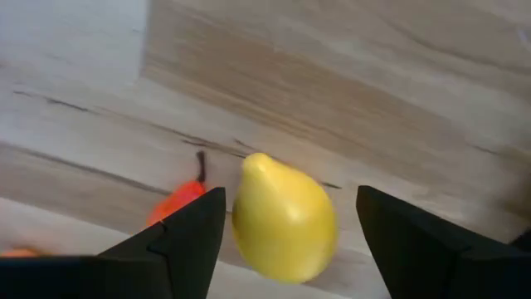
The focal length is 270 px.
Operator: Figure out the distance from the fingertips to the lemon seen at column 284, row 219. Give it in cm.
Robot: 1.1cm
